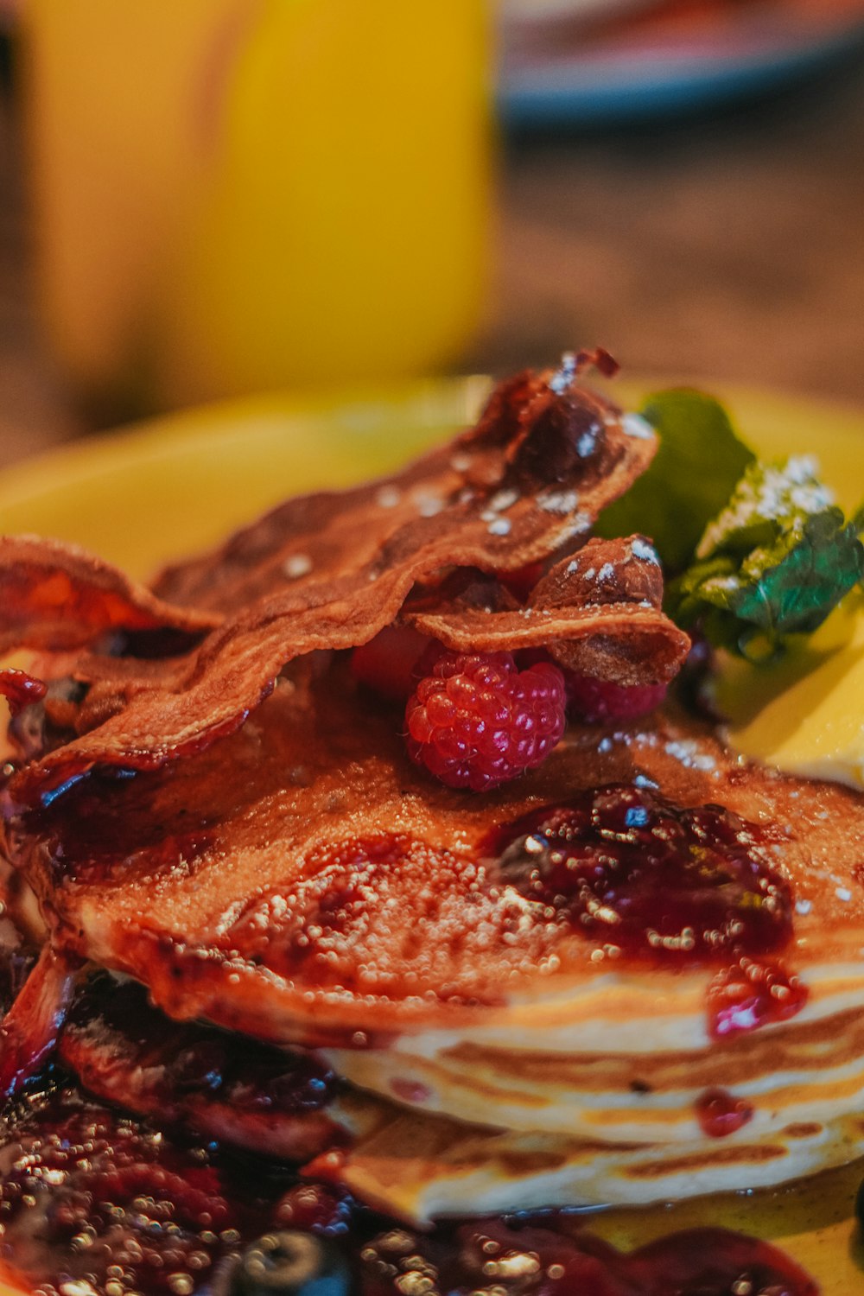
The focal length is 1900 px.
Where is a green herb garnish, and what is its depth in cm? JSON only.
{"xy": [680, 476], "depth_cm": 27.3}
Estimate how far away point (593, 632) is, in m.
0.233
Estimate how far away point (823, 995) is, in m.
0.229
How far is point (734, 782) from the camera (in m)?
0.250
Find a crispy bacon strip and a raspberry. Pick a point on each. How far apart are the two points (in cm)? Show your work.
Crispy bacon strip: at (579, 617), depth: about 23.5 cm
Raspberry: at (483, 717), depth: about 23.6 cm
Gap across the image: about 1.7 cm
Depth gap = 23.6 - 23.5 = 0.1 cm
Total distance = sqrt(gap across the image^2 + depth gap^2) = sqrt(1.7^2 + 0.1^2) = 1.7 cm
